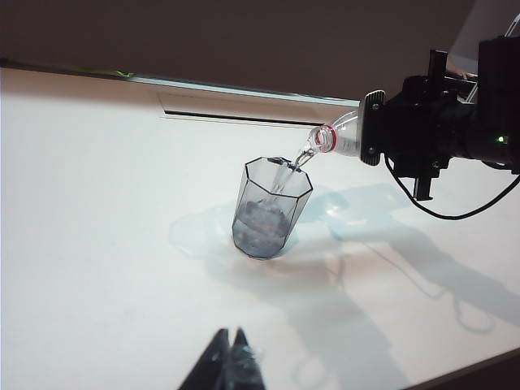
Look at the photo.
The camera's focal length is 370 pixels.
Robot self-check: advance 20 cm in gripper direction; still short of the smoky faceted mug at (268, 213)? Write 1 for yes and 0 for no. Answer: 1
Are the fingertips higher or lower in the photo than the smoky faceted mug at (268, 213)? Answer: lower
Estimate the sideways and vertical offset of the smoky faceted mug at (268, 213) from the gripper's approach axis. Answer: 0.8 cm to the right, 13.6 cm down
